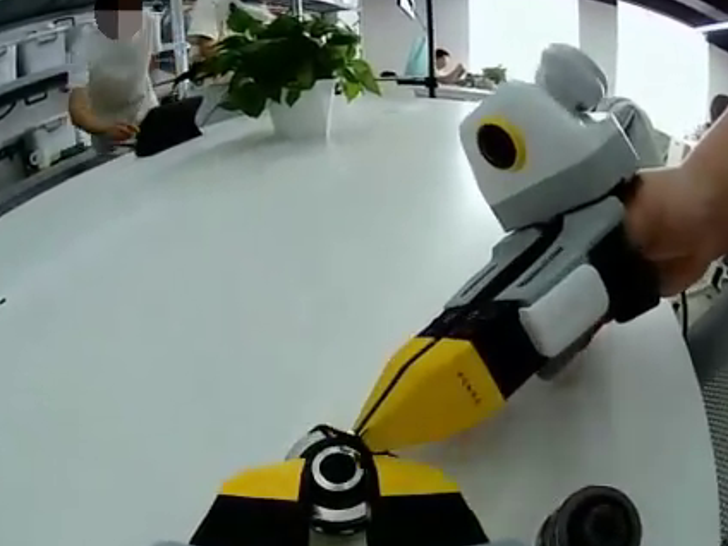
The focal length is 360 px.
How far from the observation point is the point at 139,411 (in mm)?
156

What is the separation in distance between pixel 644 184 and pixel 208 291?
277mm

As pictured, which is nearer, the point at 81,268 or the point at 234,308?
the point at 234,308

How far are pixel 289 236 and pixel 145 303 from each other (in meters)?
0.14

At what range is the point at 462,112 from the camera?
113.1 centimetres

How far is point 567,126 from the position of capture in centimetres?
12.1

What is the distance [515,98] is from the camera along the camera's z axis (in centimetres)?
13.5

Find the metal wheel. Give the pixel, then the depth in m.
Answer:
(339, 471), 0.121 m

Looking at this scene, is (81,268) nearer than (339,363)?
No

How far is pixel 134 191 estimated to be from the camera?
1.640 feet

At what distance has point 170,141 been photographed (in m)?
0.83

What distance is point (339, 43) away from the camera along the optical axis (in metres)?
0.62

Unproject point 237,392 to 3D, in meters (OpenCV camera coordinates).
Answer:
(-0.065, 0.060, 0.171)

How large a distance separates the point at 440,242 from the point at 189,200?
0.33 metres

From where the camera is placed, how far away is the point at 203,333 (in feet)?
0.69

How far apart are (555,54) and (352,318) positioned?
7.31 inches

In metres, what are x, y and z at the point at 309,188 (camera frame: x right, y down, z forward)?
(-0.066, -0.105, 0.435)

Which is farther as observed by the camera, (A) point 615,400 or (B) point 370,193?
(B) point 370,193
